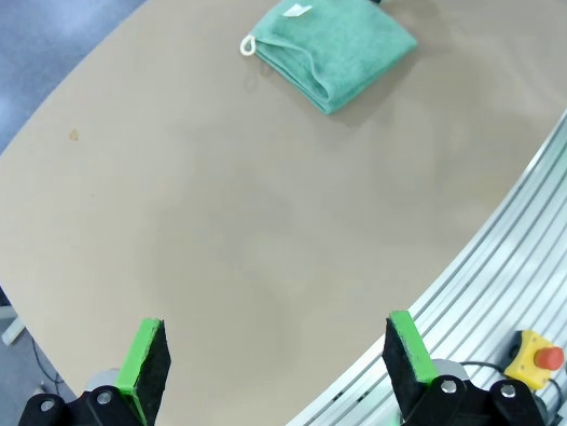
Query: What distance separates the towel @ (x=331, y=40) from the camera (mm)?
Result: 484 mm
Query: Give the depth of the spot at pixel (x=467, y=64) relative to the camera. [mm]
Result: 492 mm
Query: Distance from the spot at pixel (x=414, y=16) to the towel @ (x=331, y=40) (mm)?
Result: 146 mm
